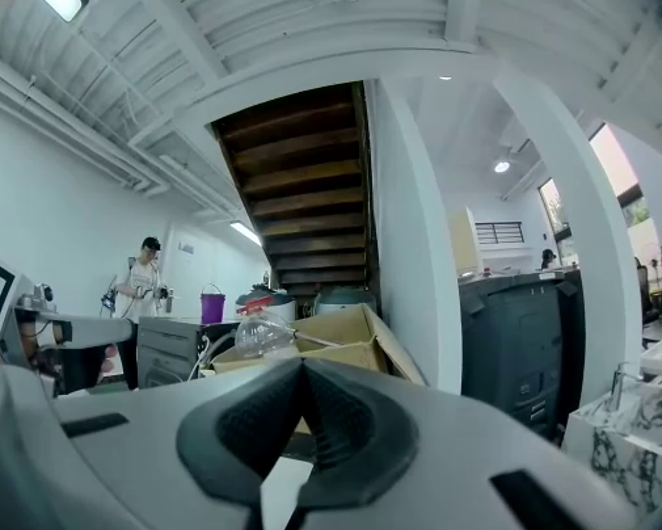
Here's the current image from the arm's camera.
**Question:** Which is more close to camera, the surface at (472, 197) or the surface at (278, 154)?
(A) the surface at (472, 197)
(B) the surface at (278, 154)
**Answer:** B

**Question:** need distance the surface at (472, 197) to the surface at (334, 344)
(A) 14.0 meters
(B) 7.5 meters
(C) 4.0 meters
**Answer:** B

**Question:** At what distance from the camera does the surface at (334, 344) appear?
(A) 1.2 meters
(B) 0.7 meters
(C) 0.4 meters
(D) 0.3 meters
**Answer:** B

